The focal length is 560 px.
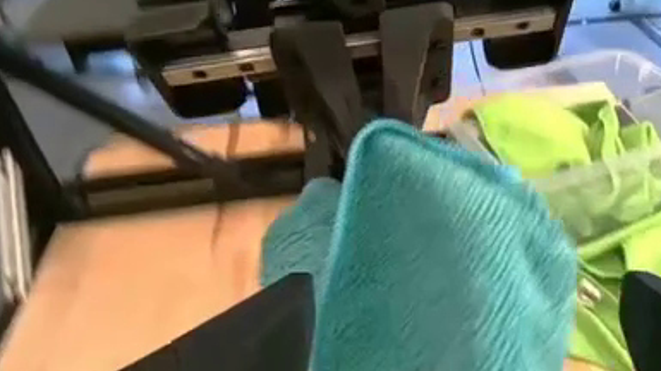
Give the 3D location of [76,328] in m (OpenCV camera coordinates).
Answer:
(-0.246, 0.142, 0.590)

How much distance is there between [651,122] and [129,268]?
1.978 ft

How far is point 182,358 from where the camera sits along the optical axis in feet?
0.243

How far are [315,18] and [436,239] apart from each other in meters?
0.124

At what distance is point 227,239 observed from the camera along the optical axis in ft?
2.181

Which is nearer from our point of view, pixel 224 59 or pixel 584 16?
pixel 224 59

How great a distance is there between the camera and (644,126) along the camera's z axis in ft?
1.865

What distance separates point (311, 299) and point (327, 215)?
0.362 feet

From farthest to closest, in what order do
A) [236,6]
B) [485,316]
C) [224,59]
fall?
[236,6] → [224,59] → [485,316]

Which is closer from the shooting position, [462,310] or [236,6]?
[462,310]

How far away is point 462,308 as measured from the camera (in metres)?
0.151

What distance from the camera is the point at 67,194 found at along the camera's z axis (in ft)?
2.350

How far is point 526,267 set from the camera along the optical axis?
6.09 inches

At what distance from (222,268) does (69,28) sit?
25.49 inches

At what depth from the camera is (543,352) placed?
0.147 metres

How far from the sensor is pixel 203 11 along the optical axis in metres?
0.243

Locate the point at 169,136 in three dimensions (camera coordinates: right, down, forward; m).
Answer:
(-0.178, -0.055, 0.668)

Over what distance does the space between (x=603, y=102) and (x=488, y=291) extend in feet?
1.811

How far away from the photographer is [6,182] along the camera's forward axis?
2.152 ft

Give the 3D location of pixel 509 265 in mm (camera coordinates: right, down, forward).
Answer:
(50, 22, 150)

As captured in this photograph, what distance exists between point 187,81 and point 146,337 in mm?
382

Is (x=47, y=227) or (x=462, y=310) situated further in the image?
(x=47, y=227)

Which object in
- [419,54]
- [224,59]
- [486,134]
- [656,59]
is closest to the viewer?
[419,54]
